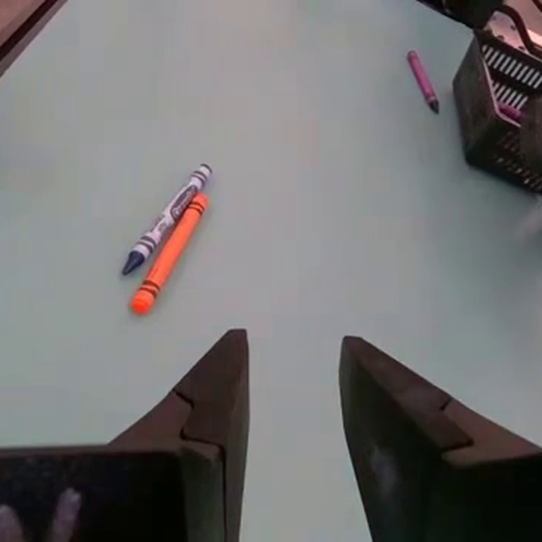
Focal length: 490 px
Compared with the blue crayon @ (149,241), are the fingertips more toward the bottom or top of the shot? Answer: Bottom
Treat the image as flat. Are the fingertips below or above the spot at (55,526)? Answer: Above
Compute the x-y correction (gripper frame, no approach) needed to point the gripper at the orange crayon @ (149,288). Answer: Left 6.1 cm / down 3.1 cm
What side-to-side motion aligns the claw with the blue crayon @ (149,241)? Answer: Left 6.4 cm
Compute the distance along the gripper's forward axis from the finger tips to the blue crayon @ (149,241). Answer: ~14.0 cm
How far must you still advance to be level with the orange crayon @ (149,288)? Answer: ~11.7 cm
